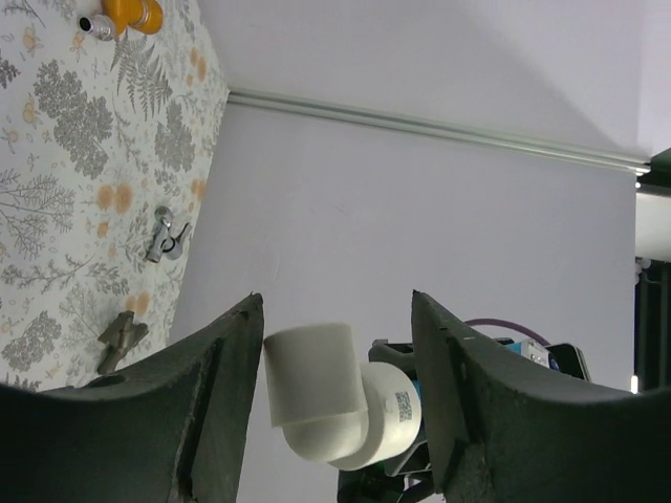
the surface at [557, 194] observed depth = 0.906 m
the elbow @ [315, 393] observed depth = 0.134 m
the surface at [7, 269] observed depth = 0.355 m
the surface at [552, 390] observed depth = 0.066 m
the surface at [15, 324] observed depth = 0.374 m
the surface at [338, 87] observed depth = 0.825 m
